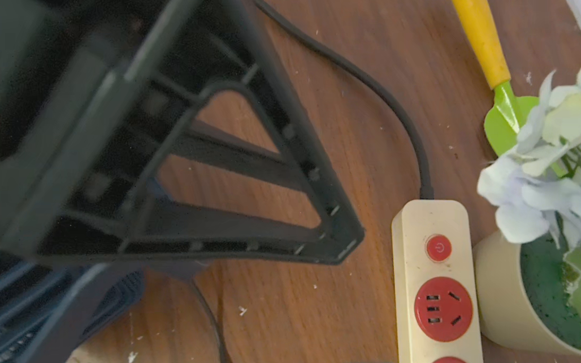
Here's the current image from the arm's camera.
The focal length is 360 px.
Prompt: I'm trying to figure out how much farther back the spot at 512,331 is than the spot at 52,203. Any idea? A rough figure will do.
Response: Something like 101 mm.

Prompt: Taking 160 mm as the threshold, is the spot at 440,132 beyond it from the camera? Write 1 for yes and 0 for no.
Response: 1

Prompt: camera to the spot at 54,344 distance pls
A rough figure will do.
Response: It's about 148 mm away.

